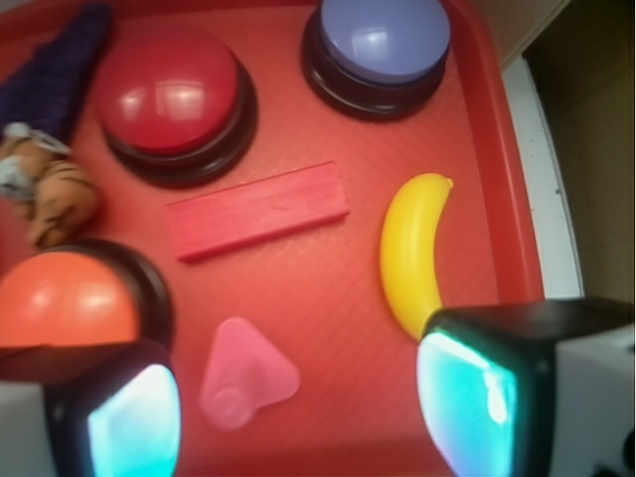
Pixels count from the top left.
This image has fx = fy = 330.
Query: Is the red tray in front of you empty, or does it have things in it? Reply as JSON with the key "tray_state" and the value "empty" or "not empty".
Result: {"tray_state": "not empty"}
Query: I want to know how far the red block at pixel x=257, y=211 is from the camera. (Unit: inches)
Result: About 6.6 inches
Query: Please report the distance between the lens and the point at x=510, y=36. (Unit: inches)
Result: About 6.8 inches
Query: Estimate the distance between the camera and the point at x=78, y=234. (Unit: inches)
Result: About 6.8 inches
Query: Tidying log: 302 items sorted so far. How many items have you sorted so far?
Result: 302 items
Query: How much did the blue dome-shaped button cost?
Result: I can't tell the button's price from a photo.
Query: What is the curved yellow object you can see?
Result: A toy banana
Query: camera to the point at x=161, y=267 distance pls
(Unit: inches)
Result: About 6.8 inches
